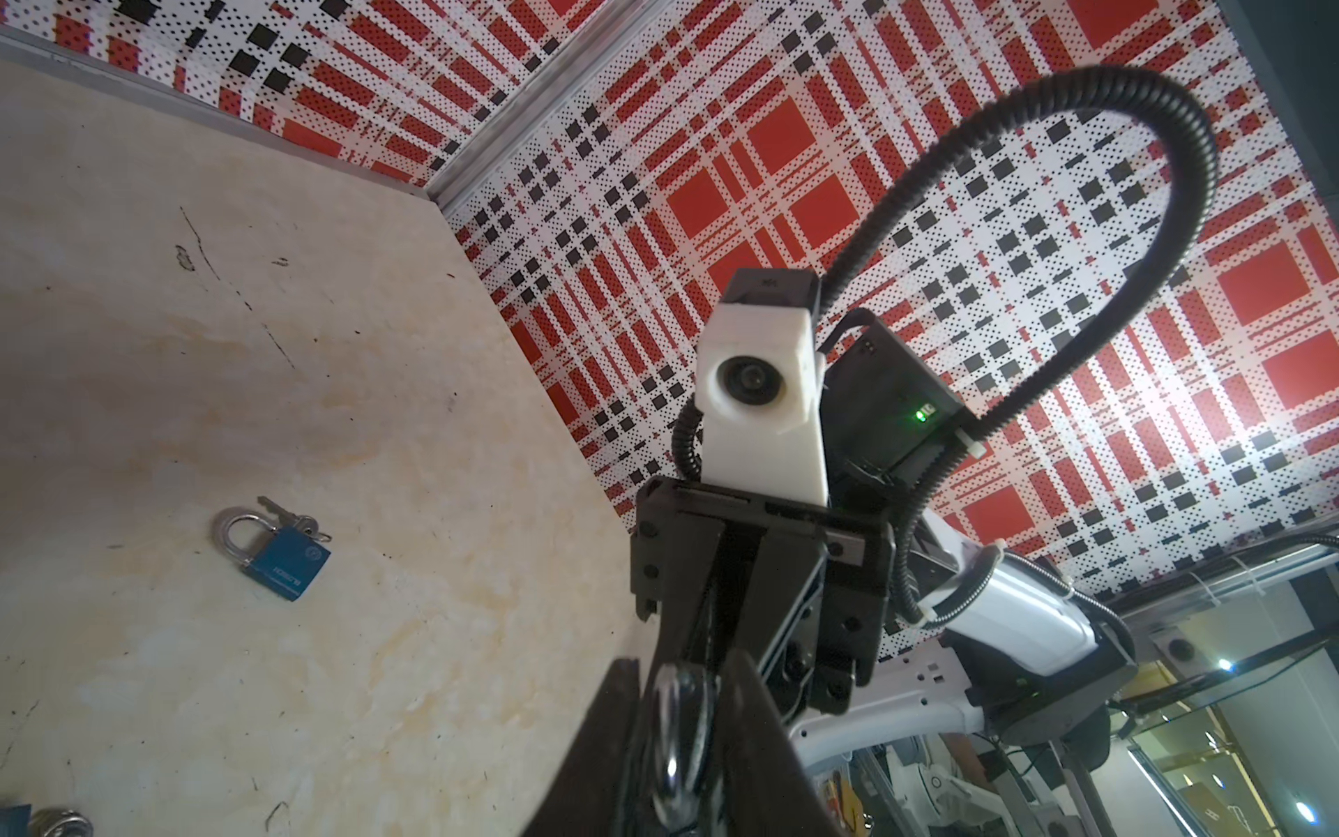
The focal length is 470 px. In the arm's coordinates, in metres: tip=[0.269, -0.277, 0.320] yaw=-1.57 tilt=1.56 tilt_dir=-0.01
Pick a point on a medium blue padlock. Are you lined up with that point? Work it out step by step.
Medium blue padlock: pixel (286, 565)
Spot straight below the gripper: below the picture
Gap right in the picture ~ -0.047 m
Gap up in the picture ~ 0.177 m
Picture right, in the arm's axes = (cos(yaw), sin(yaw)) = (cos(-1.57), sin(-1.57)) = (0.001, -1.000)
Picture up, in the arm's axes = (-sin(yaw), cos(yaw)) = (1.000, 0.001)
Move = gap right * picture right + gap up * picture up = -0.047 * (0.001, -1.000) + 0.177 * (1.000, 0.001) = (0.177, 0.047) m
New position = tip + move = (0.269, -0.277) + (0.177, 0.047) = (0.446, -0.230) m
Distance to move = sqrt(0.177**2 + 0.047**2) = 0.183 m
Lined up (within 0.02 m)? 0.183 >= 0.02, so no
